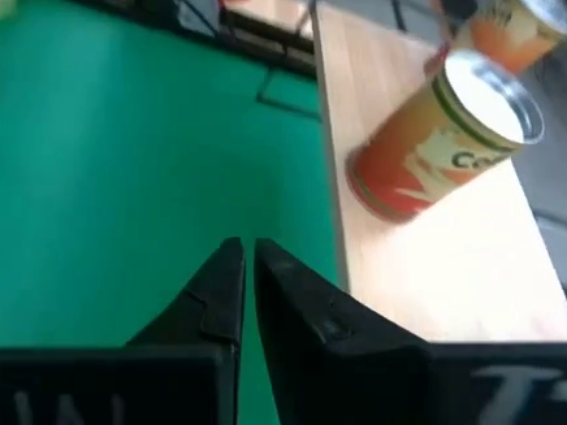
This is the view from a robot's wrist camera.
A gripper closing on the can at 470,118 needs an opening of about 60 millimetres.
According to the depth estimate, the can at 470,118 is 231 millimetres from the camera.
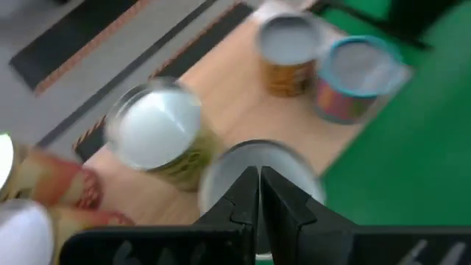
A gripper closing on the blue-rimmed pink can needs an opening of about 58 millimetres.
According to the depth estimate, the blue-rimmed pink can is 205 millimetres from the camera.
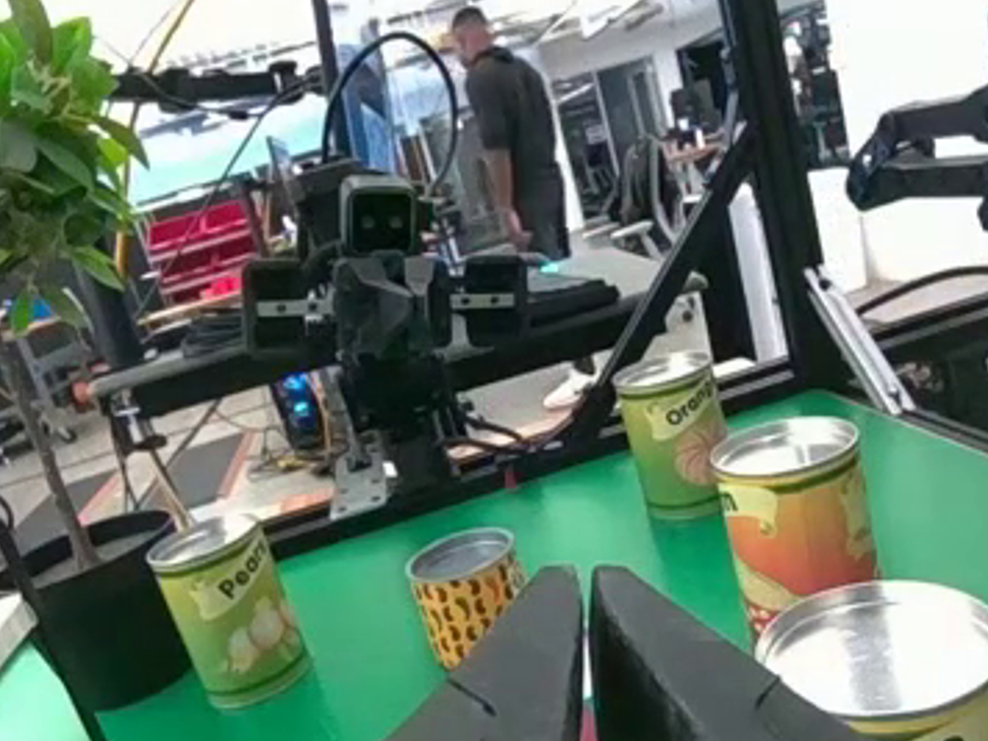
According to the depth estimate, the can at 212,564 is 519 millimetres from the camera.
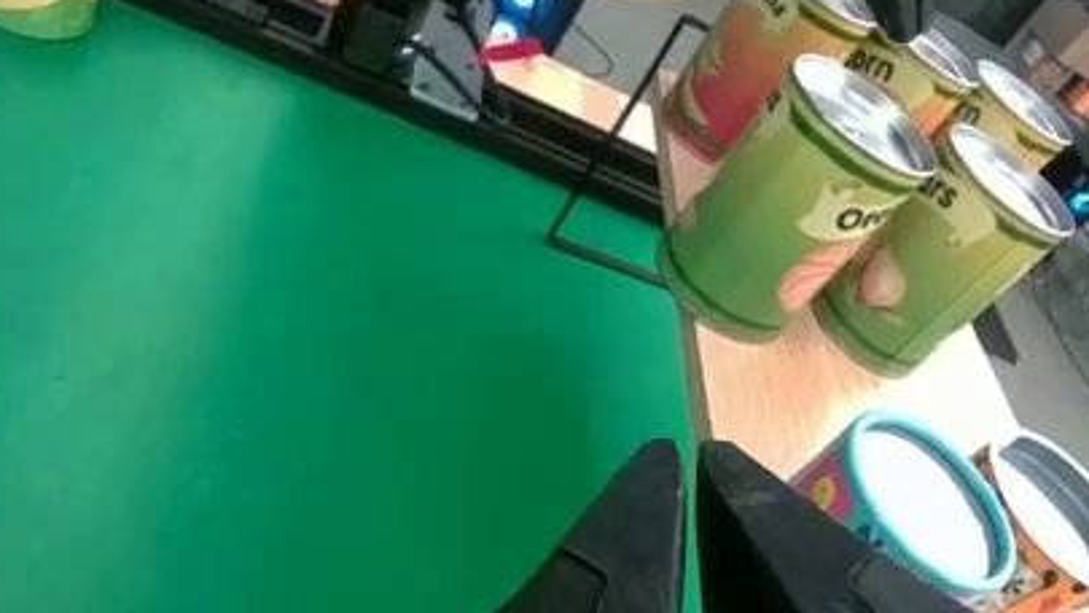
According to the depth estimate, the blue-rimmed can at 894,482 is 267 millimetres from the camera.
